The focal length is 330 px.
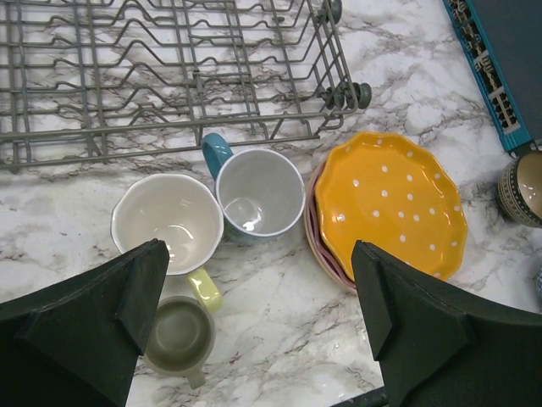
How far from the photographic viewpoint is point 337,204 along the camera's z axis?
1.218 feet

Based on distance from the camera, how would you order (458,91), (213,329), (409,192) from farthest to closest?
1. (458,91)
2. (409,192)
3. (213,329)

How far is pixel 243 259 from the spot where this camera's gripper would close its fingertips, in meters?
0.23

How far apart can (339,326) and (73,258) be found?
0.975 ft

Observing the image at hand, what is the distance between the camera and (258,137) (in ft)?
1.39

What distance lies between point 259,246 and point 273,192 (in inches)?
2.83

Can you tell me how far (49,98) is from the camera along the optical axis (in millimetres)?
367

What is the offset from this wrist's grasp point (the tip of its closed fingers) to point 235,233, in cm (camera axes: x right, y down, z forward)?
(-2.9, 0.5, 15.3)

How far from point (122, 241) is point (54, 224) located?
14.0cm

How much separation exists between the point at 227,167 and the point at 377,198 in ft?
0.62

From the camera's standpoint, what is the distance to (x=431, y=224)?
1.309ft

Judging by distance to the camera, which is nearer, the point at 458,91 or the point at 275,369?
the point at 275,369

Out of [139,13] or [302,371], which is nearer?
[302,371]

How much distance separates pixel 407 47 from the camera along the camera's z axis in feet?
1.78

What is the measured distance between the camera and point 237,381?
0.34m

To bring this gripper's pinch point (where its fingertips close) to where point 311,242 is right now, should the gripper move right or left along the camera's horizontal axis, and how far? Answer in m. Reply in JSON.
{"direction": "right", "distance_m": 0.048}

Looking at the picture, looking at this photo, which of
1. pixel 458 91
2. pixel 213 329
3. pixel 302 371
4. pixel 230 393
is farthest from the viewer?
pixel 458 91

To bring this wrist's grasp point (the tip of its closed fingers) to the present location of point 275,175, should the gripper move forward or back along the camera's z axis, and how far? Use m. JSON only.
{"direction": "forward", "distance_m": 0.181}

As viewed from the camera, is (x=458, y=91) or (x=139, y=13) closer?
(x=139, y=13)

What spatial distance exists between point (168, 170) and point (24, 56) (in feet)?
0.66

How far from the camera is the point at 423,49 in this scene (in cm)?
55.0

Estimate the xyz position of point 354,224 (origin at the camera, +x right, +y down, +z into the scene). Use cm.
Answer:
(9.0, 1.9, 37.1)

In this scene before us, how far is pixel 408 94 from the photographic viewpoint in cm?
51.3

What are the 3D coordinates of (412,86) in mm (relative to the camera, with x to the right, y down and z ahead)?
(219, -192, 520)

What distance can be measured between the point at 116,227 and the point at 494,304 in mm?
238

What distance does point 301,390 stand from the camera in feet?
1.17

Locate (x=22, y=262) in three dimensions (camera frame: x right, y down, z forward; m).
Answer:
(-0.246, 0.053, 0.320)
